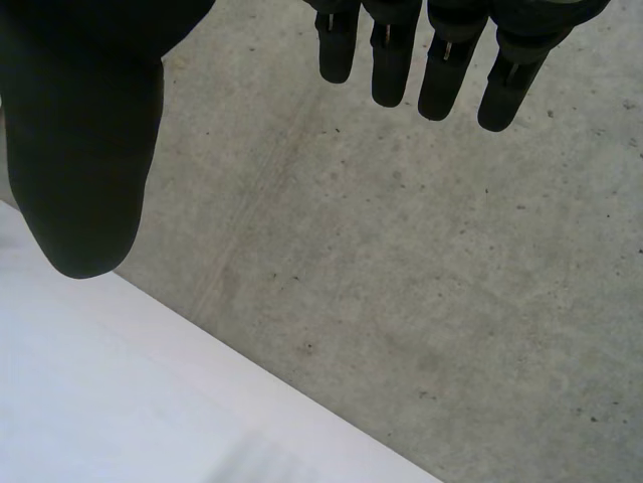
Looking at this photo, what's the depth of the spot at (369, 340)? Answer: 66.2 cm
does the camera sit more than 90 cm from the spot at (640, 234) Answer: no
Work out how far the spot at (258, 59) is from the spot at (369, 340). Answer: 52.9 cm
